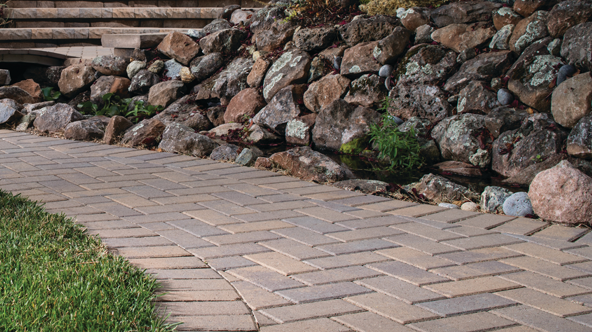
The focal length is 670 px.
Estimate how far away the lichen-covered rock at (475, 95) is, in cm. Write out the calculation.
Endpoints: (457, 102), (498, 103)
Physical span ~ 31.8 cm
Span in the image = sqrt((498 - 457)**2 + (103 - 102)**2) = 41 px
Depth = focal length * physical span / span in the image = 670 * 31.8 / 41 = 519.7 cm
